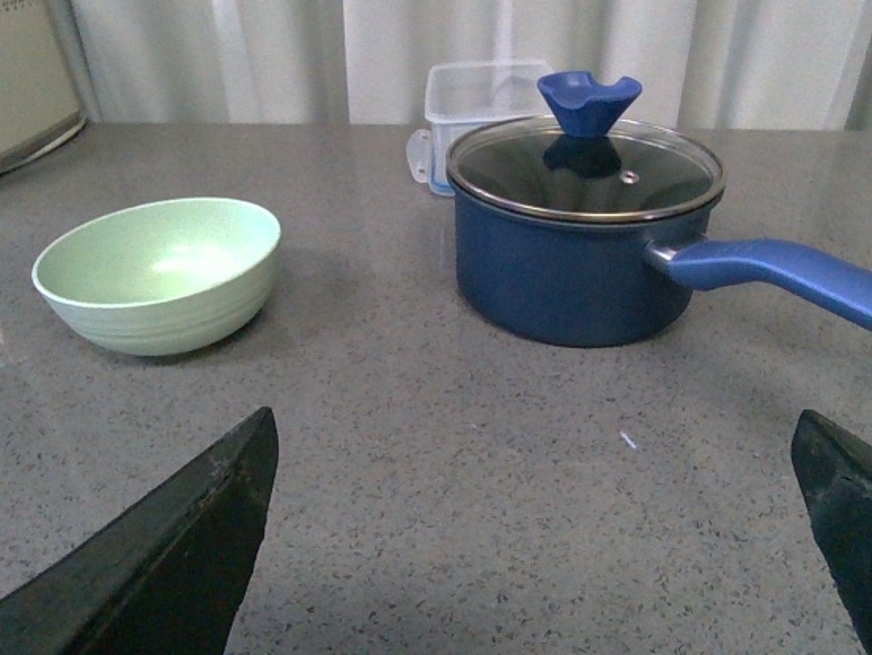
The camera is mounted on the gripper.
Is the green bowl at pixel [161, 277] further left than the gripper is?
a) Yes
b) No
a)

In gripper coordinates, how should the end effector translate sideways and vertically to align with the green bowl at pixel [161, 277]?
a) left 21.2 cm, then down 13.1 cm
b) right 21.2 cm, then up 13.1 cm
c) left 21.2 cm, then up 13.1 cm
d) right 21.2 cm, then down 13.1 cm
a)

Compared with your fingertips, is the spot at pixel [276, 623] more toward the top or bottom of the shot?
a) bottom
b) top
a)

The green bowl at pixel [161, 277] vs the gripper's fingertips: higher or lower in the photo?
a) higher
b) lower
a)

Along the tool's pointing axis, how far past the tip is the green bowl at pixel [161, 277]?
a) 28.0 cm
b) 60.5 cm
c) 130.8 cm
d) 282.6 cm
a)

